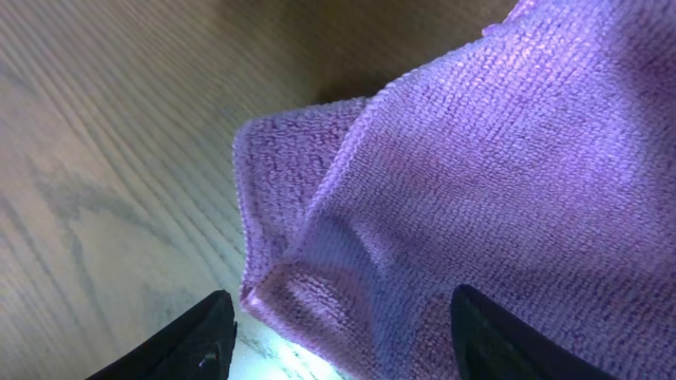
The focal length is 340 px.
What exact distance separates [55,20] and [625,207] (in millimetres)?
304

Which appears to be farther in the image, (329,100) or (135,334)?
(135,334)

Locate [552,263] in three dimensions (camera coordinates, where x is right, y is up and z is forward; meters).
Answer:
(0.070, -0.024, 0.109)

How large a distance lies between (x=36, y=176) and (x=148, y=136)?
0.093 m

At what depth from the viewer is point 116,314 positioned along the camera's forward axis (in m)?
0.188

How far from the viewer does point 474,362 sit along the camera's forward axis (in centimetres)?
8.0

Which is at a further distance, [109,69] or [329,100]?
[109,69]

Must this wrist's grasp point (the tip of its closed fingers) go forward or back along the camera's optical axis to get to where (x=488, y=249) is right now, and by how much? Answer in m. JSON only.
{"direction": "forward", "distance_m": 0.019}

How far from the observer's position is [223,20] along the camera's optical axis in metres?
0.171

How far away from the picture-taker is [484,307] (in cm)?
7.8

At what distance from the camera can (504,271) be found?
0.371 ft

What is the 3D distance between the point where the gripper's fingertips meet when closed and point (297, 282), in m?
0.015

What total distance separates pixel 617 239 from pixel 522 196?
2.9cm

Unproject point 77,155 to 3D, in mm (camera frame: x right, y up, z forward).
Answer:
(-152, 19, 201)

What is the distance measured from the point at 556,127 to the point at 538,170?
1.4 cm

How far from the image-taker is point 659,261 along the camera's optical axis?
0.329 feet

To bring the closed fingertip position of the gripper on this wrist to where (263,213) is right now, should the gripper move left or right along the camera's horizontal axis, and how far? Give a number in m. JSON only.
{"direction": "left", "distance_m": 0.026}

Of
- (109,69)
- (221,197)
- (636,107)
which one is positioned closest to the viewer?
(636,107)

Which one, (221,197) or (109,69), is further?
(109,69)

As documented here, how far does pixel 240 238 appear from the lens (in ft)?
0.539

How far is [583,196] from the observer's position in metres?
0.107

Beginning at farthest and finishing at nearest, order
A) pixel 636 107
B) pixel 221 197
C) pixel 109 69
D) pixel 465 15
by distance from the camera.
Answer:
pixel 109 69 → pixel 221 197 → pixel 465 15 → pixel 636 107

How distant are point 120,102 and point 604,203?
228 millimetres

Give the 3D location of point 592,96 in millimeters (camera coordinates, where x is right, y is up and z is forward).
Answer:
(77, 28, 102)

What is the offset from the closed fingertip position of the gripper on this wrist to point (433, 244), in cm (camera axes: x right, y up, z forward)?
(3.4, 1.6, 2.3)

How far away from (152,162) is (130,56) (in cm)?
6.3

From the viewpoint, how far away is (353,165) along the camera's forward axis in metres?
0.114
